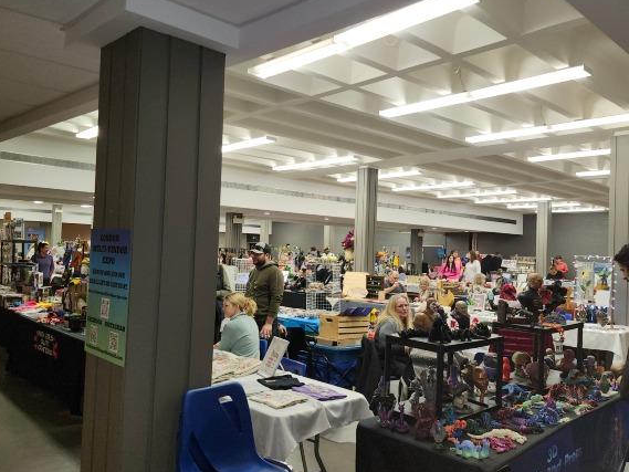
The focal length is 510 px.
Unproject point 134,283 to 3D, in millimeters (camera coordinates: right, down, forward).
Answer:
(-897, 237, 2547)

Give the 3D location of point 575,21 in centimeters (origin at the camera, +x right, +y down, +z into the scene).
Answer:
(205, -168, 401)

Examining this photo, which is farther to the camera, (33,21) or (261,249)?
(261,249)

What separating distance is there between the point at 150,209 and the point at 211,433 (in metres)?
1.19

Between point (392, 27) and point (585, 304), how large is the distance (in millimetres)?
4733

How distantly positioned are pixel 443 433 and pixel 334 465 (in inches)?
69.8

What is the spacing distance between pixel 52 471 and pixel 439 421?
295 centimetres

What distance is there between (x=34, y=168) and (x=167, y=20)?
25.8 ft

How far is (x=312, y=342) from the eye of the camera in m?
5.99

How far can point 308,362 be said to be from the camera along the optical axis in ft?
18.2

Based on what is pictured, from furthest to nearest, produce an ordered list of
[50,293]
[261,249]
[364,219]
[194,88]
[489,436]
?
1. [364,219]
2. [50,293]
3. [261,249]
4. [194,88]
5. [489,436]

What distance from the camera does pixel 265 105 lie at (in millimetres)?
6407

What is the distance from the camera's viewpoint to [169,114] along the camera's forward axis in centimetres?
264

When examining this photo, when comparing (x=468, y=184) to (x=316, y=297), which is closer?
(x=316, y=297)

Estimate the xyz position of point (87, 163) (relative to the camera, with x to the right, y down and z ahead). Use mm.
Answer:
(-4322, -1390, 9796)

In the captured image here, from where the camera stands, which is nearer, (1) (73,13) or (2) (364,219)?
(1) (73,13)

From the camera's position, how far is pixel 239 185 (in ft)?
39.1

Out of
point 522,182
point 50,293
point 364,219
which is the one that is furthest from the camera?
point 522,182

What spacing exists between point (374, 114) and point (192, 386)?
4657mm

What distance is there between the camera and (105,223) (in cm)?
275

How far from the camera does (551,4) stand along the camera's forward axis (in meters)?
4.12

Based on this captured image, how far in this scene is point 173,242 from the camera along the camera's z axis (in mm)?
2677

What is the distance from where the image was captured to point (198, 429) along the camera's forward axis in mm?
2606
